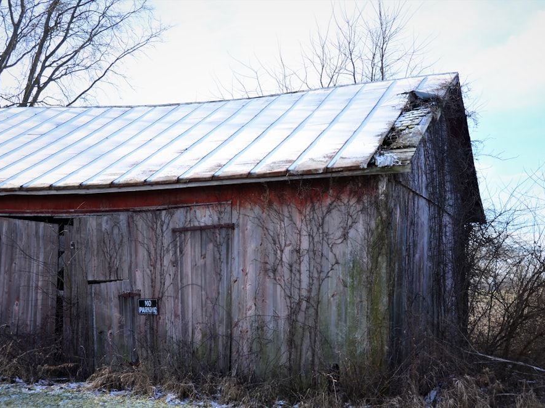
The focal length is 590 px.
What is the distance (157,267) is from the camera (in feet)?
27.6

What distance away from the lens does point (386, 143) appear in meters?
7.47

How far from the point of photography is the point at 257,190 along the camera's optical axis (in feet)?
25.6

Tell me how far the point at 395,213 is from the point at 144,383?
386 centimetres

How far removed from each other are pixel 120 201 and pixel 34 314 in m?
2.24

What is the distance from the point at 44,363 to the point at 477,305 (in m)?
6.45

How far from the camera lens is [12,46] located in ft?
74.4

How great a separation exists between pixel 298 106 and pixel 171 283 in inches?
155

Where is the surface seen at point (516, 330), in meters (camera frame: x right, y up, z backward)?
(3.46, -1.79, -8.29)

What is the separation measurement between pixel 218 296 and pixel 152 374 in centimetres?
132

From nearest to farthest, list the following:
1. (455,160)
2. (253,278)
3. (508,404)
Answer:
1. (508,404)
2. (253,278)
3. (455,160)

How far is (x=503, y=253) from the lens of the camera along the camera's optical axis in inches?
350

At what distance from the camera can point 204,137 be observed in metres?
9.59

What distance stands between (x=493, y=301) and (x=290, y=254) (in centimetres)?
339

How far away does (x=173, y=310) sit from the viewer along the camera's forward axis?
27.1 ft

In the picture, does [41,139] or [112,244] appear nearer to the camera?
[112,244]

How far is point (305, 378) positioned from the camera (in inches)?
286

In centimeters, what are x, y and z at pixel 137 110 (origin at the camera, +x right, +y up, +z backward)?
(-284, 197, -1248)

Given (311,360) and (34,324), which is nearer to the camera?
(311,360)

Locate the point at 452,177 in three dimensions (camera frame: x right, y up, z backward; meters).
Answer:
(3.01, 0.45, -9.81)

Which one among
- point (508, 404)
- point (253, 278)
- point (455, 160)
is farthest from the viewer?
point (455, 160)

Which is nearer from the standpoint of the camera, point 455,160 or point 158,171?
point 158,171

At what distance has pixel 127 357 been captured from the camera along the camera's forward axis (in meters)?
8.47
